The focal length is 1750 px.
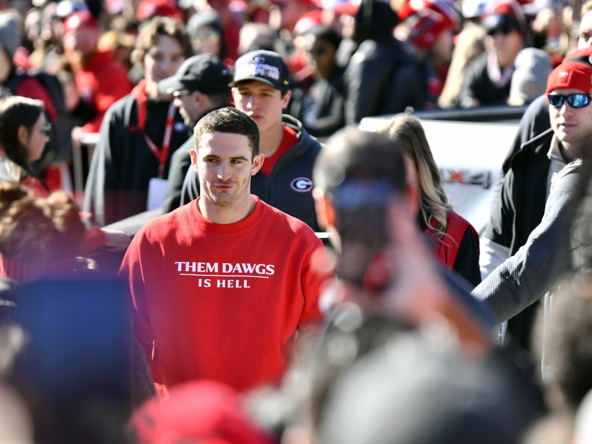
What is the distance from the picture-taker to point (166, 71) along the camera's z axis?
44.0 feet

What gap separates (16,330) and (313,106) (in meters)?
13.3

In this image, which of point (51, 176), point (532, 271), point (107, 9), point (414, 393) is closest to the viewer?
point (414, 393)

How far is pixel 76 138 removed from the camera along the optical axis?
17.0m

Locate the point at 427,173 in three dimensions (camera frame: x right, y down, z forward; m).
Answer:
(0.63, -0.23, 8.40)

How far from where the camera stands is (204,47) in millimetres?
18003

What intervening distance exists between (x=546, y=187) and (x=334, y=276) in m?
4.29

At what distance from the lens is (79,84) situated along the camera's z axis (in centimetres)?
1824

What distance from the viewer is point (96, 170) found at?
42.9 feet

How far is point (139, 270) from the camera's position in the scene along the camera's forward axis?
7479 mm

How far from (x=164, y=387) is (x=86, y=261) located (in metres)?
0.75

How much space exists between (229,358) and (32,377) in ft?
11.4

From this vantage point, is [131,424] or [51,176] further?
[51,176]

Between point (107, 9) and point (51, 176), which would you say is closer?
point (51, 176)

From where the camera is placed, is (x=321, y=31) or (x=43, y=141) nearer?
(x=43, y=141)

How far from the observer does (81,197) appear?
56.2ft

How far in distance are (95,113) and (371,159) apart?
14.2m

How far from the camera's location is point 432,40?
2007 centimetres

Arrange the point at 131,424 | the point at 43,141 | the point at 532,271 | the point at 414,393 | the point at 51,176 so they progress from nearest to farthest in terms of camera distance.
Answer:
1. the point at 414,393
2. the point at 131,424
3. the point at 532,271
4. the point at 43,141
5. the point at 51,176

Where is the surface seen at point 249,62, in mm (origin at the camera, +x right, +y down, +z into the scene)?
(-280, -951, 10454)

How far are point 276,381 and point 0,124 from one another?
4556 millimetres

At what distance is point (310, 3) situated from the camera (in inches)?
931

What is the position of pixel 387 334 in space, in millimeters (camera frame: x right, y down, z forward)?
(183, 225, 3507)
